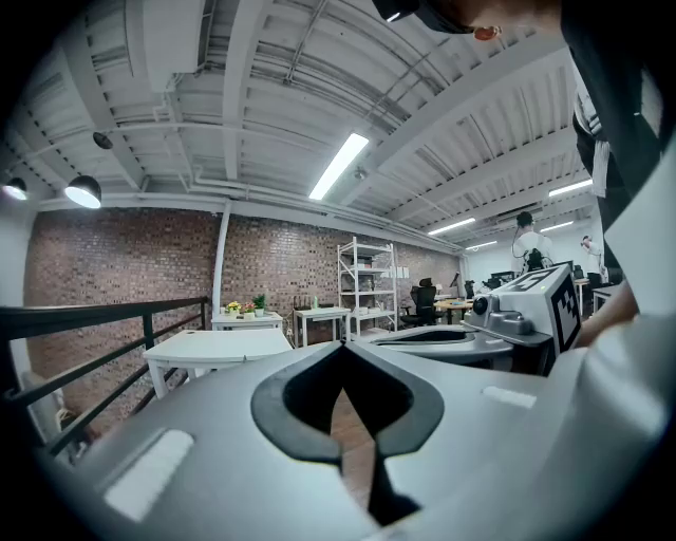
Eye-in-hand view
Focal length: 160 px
> Relative to the camera, is the surface at (442, 138) nearer than the surface at (203, 290)?
yes
> How far back from the lens is the surface at (343, 151), in m?
1.39
> How far is the surface at (301, 300) from where the picture was taken, in m?
2.66
> Of the surface at (226, 167) and the surface at (402, 213), which one is farther from the camera?
surface at (402, 213)
> Compute the depth of the surface at (434, 219) in camera coordinates. (Unit: m)
3.86
